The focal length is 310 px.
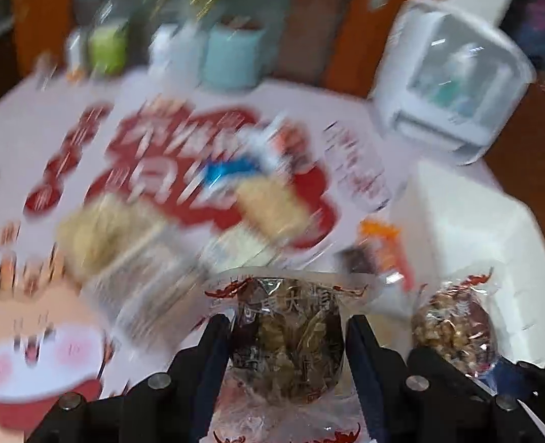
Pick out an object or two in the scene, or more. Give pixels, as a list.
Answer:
- clear-wrapped nut bar [286, 347]

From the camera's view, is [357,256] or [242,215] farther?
[242,215]

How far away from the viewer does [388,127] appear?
0.56 metres

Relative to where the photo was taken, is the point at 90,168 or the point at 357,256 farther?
the point at 90,168

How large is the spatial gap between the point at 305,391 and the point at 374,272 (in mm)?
241

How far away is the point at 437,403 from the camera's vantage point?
59mm

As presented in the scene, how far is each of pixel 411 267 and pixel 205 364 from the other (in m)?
0.31

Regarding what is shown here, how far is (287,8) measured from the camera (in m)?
0.56

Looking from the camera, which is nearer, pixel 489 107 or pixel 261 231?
pixel 261 231

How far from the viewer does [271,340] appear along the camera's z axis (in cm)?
10.2

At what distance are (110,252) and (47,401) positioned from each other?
0.15 metres

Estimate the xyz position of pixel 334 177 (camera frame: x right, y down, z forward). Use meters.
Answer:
(0.092, -0.066, 0.453)

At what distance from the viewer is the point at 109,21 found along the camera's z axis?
1.470ft

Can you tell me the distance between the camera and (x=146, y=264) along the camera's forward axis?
0.25m

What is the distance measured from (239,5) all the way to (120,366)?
2.159 ft

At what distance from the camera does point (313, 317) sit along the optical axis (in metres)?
0.10

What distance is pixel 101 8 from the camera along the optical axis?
0.42 meters

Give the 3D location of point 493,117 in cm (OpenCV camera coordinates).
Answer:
(44.5, -22.1, 49.4)
